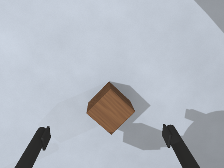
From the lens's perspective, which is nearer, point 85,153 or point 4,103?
point 4,103

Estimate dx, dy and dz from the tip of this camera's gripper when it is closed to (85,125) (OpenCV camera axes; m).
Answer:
(-0.027, 0.009, 0.065)

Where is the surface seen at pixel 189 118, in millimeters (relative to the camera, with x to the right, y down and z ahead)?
(94, 41, 232)

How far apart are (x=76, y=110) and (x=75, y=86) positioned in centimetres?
2.9

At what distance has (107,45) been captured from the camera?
20.6cm

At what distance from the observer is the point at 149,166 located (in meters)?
0.244

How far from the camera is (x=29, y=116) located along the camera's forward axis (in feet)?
0.720

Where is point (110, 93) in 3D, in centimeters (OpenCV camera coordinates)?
(-0.1, 0.9, 18.3)

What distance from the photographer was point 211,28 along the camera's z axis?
0.208 m

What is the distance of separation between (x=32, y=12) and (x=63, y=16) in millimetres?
31

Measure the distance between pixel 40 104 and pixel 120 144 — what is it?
0.106 m

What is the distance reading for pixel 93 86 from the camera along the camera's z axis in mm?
216

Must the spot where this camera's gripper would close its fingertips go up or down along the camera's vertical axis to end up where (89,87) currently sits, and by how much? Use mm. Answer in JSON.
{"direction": "up", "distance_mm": 36}

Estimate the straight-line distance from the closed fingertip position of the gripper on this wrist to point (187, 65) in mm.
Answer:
120

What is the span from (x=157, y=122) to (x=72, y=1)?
164 millimetres

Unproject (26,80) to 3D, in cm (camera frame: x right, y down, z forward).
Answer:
(-9.3, -0.4, 21.0)

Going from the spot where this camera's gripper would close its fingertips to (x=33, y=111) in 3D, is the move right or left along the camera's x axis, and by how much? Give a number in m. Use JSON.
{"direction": "left", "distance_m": 0.084}

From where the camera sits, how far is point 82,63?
209mm

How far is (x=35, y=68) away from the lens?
0.207 m

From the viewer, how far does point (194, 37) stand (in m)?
0.209

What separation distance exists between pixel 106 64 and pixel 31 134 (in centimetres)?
12.1

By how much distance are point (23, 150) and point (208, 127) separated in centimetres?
22.6

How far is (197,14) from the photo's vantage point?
20.4 cm
